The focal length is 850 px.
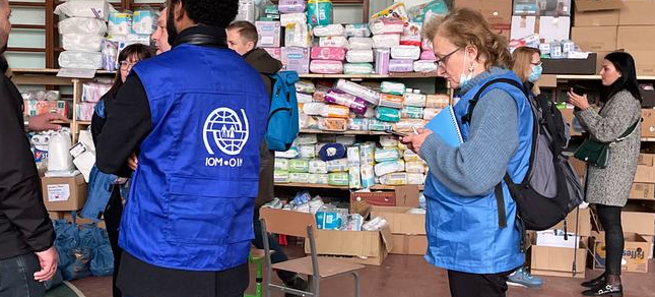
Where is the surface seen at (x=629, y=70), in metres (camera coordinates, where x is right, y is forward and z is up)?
(1.91, 5.66, 0.49)

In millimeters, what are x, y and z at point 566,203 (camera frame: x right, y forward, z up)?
(745, 2761, -175)

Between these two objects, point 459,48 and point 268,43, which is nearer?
point 459,48

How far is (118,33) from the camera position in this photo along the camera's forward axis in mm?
7369

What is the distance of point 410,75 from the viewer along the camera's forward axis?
7.05 metres

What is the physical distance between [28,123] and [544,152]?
1782mm

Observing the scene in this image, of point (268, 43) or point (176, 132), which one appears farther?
point (268, 43)

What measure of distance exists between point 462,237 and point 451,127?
13.6 inches

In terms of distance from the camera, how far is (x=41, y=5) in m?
8.08

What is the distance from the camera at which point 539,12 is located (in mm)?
7222

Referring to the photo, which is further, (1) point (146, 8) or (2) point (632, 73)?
(1) point (146, 8)

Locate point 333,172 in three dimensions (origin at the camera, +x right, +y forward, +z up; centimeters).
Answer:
(5, 714, -20)

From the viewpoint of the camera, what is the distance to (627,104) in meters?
5.63

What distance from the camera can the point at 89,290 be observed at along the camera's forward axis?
529 centimetres

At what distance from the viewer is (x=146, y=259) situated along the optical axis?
2.19m

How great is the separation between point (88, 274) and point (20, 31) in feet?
11.7

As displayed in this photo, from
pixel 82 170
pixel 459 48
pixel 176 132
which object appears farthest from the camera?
pixel 82 170

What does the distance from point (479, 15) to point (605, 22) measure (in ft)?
14.9

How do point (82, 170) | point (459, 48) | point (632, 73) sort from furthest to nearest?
point (82, 170) → point (632, 73) → point (459, 48)

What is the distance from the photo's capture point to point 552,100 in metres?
6.97

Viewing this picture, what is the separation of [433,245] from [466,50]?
2.09 ft

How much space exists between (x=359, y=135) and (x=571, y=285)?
2.36m

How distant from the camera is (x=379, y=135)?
7483 millimetres
